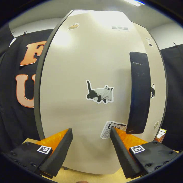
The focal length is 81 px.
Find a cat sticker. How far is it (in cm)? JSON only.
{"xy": [100, 94], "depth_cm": 14.9}
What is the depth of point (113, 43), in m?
0.159
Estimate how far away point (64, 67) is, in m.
0.141
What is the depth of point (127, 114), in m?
0.155
